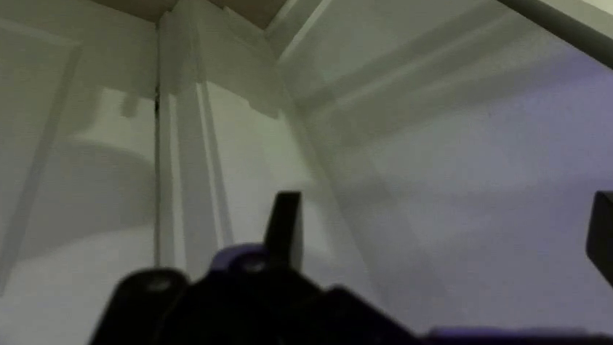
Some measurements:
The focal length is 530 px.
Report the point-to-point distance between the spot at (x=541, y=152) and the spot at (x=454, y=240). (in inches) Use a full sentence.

The distance of the spot at (x=541, y=152) from the spot at (x=454, y=240) is about 5.3 inches.

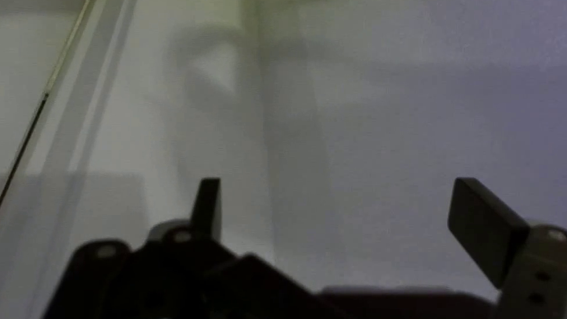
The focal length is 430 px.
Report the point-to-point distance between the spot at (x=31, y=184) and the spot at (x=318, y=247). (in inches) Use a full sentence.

The distance of the spot at (x=31, y=184) from the spot at (x=318, y=247) is about 10.8 inches.

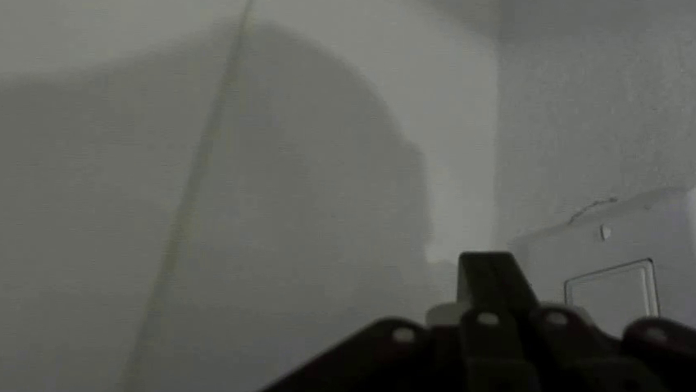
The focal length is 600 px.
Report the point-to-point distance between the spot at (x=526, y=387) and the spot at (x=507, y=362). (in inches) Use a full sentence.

The distance of the spot at (x=526, y=387) from the spot at (x=507, y=362) is about 0.3 inches.

